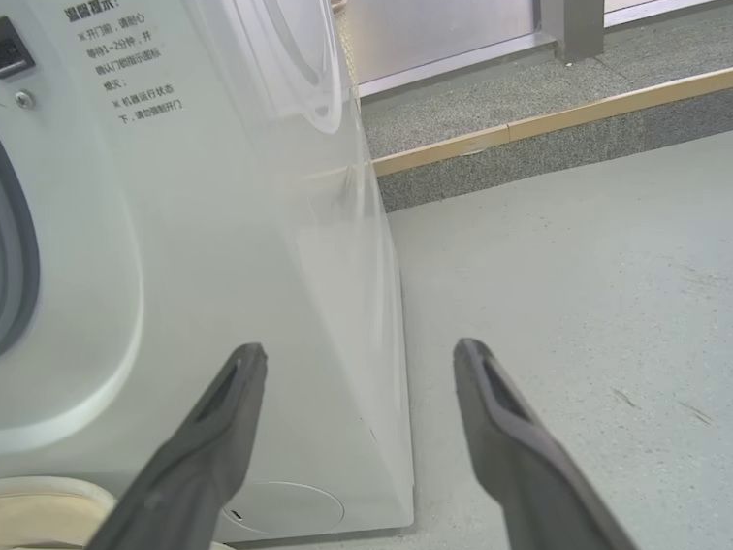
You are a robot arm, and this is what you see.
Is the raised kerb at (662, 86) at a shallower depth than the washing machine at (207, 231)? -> No.
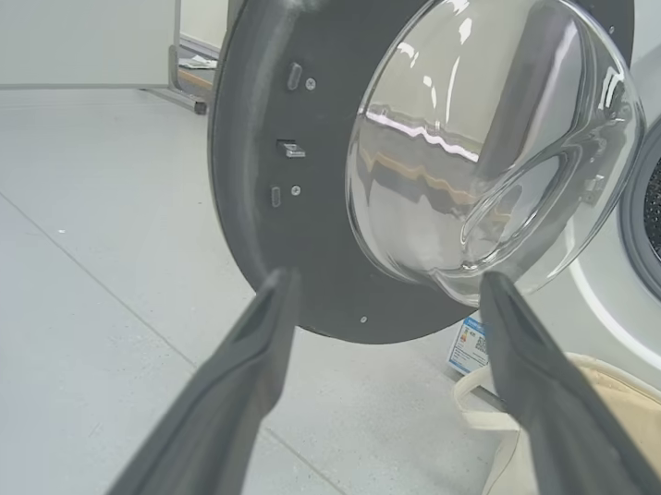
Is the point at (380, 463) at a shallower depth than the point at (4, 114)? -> Yes.
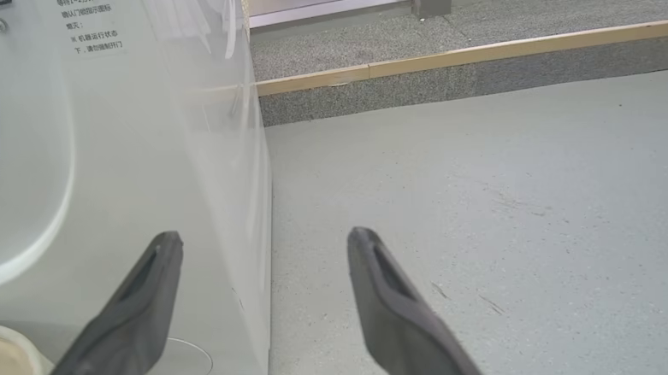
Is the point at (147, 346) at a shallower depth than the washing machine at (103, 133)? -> Yes.
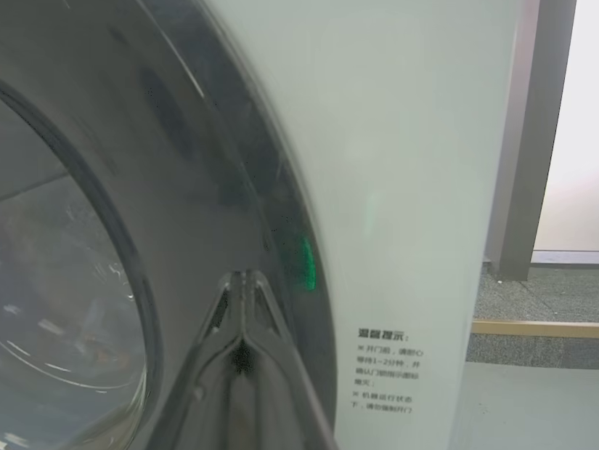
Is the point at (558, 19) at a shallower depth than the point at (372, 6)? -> No.
